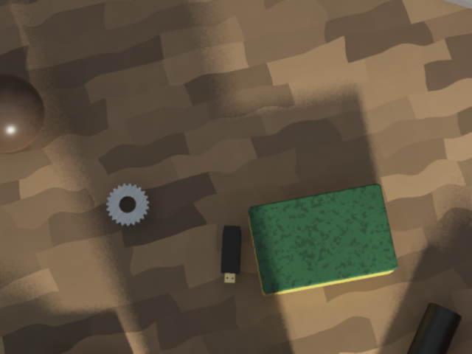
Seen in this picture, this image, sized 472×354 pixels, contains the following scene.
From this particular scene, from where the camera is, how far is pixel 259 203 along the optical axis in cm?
74.7

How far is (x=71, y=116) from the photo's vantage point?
29.90 inches

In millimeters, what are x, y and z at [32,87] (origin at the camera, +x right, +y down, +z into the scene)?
(-145, -64, 726)

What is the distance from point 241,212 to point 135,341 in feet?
0.394

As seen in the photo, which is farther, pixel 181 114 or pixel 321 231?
pixel 181 114

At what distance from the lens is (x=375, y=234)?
708 millimetres

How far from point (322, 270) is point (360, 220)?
43mm

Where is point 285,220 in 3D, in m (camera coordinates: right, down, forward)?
(0.034, 0.031, 0.710)

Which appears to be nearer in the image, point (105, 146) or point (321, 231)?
point (321, 231)

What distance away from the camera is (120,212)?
735mm

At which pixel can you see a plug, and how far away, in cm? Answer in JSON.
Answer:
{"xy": [231, 253], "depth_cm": 73.2}

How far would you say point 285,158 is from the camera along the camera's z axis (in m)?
0.753

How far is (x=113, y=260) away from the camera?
74.0 cm

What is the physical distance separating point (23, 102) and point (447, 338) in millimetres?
336

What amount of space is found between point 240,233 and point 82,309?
126 millimetres

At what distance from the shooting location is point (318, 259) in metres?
0.705

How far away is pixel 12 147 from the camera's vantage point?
72.0 centimetres

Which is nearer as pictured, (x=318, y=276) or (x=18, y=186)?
(x=318, y=276)
